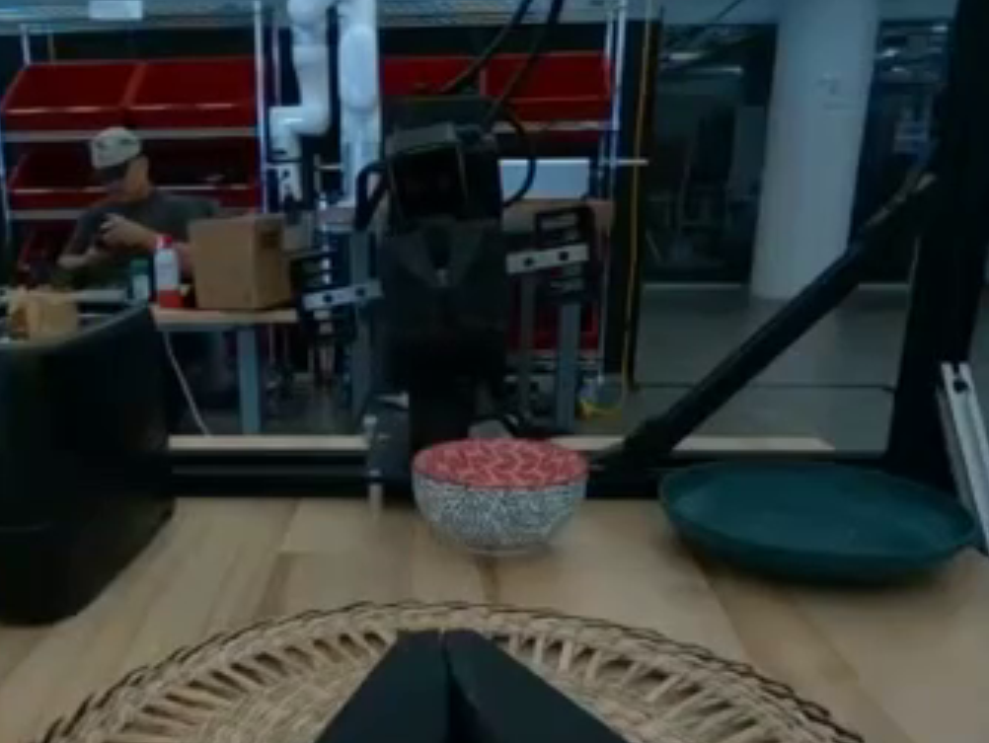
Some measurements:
The z-distance from the camera to the bowl at column 495, row 483 is 0.653 metres.
The estimated width of the bowl at column 495, row 483 is 0.109 metres.
